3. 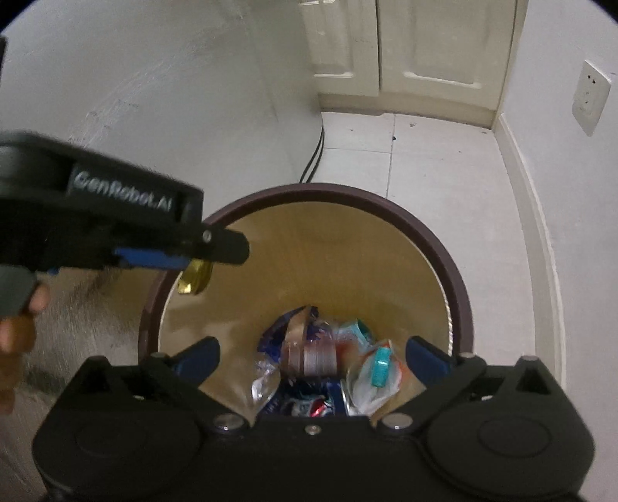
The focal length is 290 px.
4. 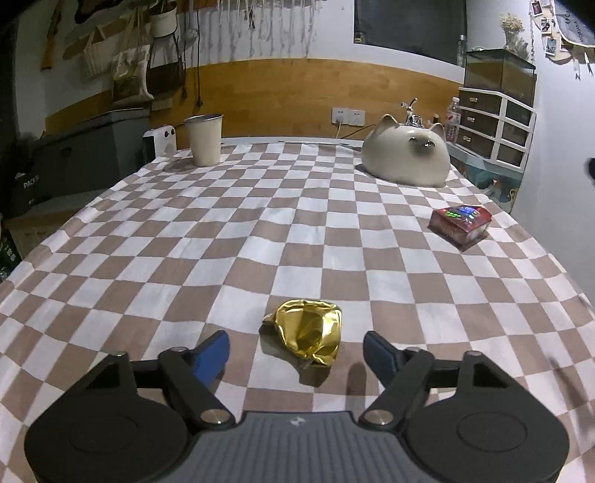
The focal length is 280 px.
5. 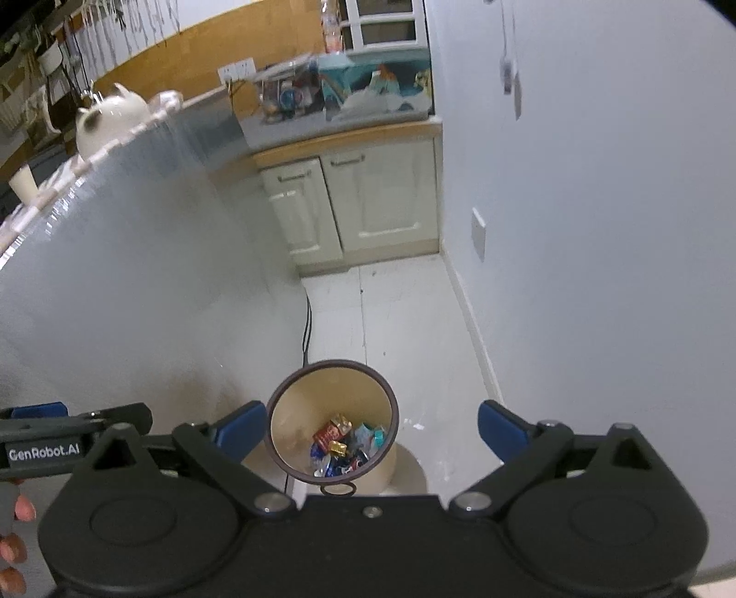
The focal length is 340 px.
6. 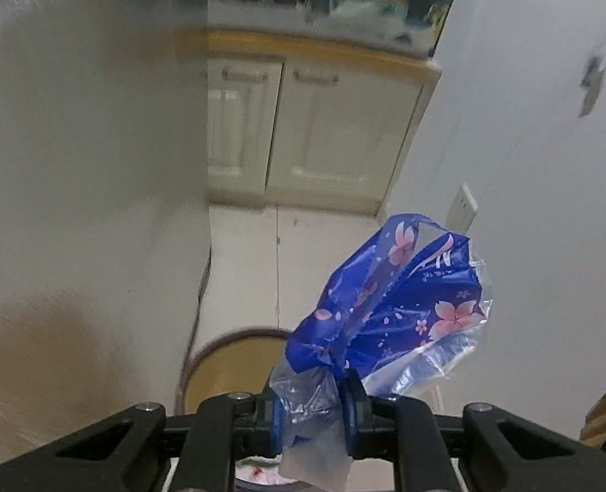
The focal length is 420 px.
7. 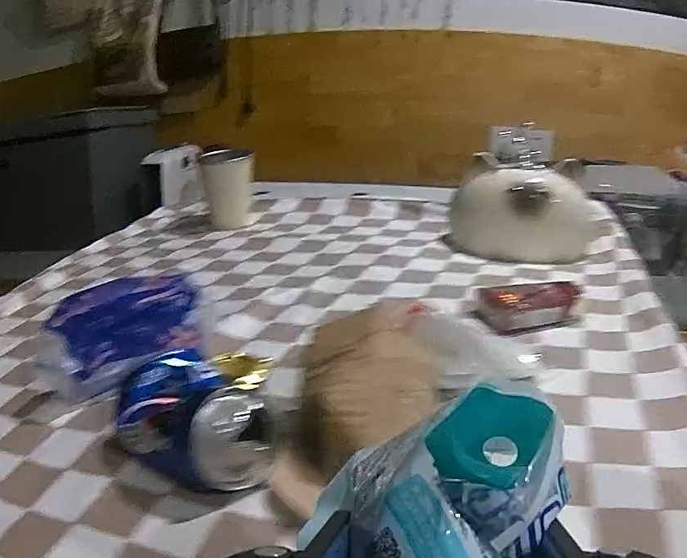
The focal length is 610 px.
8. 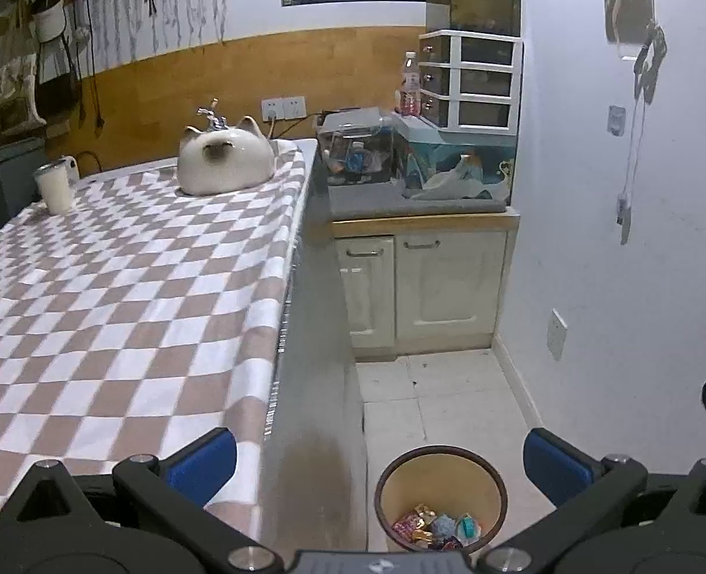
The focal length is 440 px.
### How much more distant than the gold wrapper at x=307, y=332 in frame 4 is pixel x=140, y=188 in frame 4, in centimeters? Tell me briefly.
By about 27.3cm.

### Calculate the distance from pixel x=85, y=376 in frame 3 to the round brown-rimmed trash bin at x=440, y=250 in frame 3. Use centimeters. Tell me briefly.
About 20.0cm apart.

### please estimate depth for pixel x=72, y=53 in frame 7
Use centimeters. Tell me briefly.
Roughly 189.2cm from the viewpoint.

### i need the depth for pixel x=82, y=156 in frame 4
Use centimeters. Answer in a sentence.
It's about 101.4cm away.

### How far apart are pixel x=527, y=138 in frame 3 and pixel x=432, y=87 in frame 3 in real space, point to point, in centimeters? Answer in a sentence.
I get 25.6cm.

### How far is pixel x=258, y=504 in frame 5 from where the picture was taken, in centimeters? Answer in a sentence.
It's 5.4cm away.

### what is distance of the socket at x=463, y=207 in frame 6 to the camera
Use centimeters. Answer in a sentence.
Its depth is about 79.1cm.

